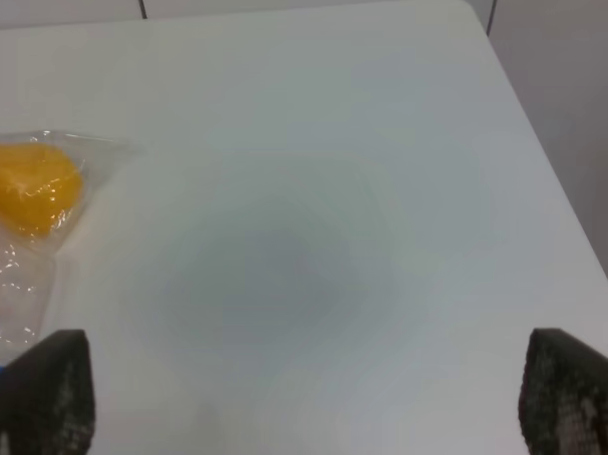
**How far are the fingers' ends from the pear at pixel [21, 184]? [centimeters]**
41.6 cm

